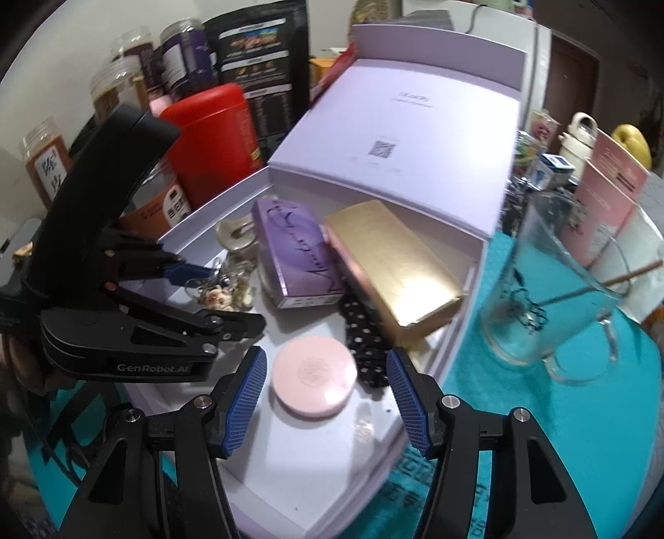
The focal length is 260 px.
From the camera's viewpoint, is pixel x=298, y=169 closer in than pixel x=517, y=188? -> Yes.
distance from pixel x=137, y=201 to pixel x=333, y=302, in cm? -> 21 cm.
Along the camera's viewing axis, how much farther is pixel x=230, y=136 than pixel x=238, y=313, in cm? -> 6 cm.
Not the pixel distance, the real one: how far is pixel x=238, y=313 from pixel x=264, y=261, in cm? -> 4 cm.
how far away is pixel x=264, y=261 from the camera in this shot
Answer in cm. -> 17 cm.
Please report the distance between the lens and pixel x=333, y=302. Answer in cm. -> 18 cm.
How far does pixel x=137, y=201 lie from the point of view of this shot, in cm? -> 19 cm.
